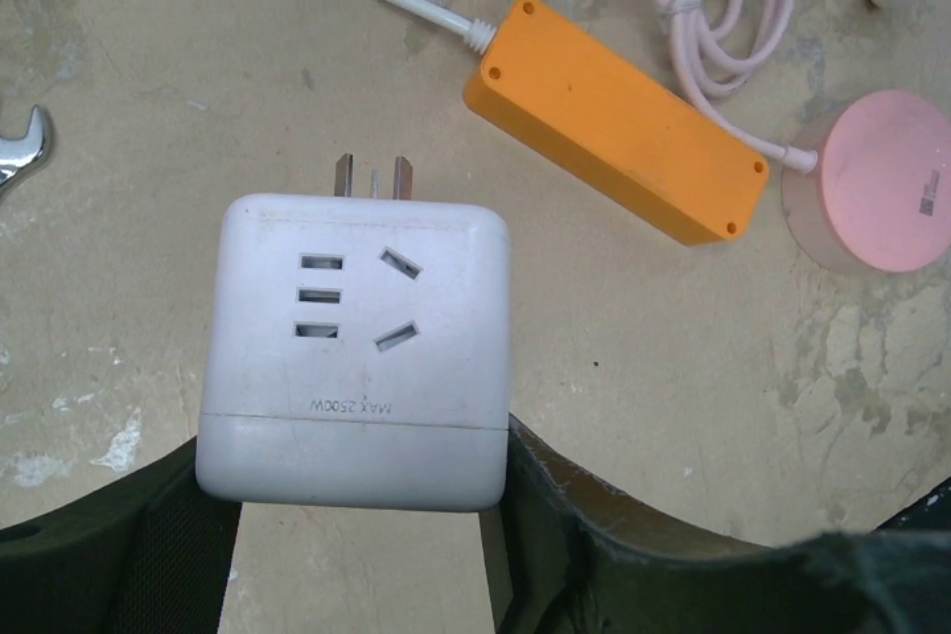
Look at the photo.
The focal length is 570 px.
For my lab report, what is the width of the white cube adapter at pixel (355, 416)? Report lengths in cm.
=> 5 centimeters.
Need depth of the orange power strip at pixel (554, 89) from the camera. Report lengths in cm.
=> 27 centimeters.
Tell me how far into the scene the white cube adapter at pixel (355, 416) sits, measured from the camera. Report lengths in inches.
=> 4 inches.
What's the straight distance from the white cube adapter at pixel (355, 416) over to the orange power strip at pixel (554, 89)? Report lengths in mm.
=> 224 millimeters.
